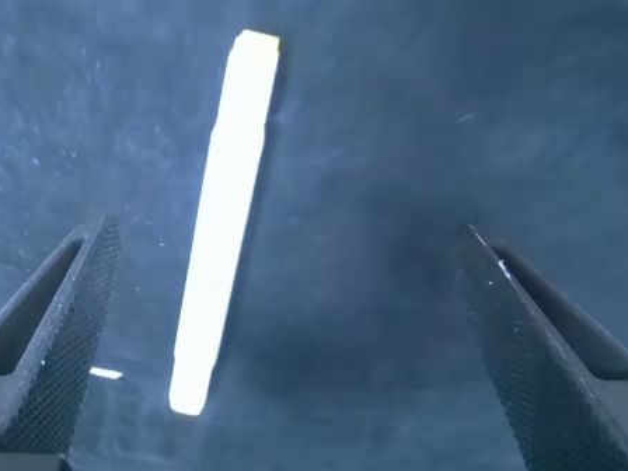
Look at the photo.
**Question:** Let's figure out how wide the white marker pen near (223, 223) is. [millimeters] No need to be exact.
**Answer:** 18 mm.

